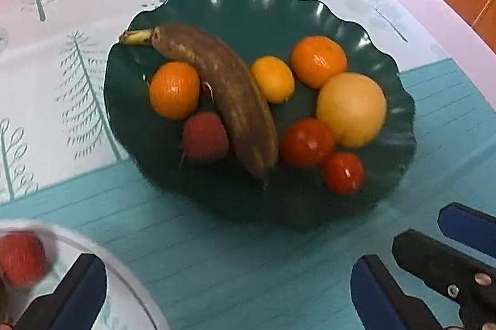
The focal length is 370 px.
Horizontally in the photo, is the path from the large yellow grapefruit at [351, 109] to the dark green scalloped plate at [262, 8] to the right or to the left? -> Left.
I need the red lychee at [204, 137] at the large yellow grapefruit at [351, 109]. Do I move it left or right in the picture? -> Right.
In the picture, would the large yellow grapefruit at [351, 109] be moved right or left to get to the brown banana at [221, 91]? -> Left.
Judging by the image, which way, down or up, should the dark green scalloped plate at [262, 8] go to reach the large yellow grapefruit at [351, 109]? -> Down.
